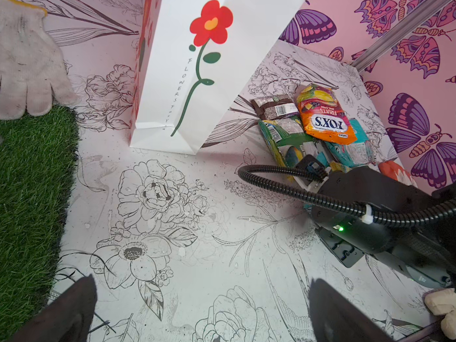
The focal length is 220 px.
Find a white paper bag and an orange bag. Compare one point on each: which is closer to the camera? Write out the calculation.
White paper bag: at (216, 20), depth ≈ 18.9 cm
Orange bag: at (326, 122), depth ≈ 50.6 cm
Compare the depths: 18.9 < 50.6
Closer to the camera: white paper bag
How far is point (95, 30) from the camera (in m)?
0.402
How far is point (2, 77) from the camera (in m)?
0.292
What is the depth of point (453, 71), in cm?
61.5
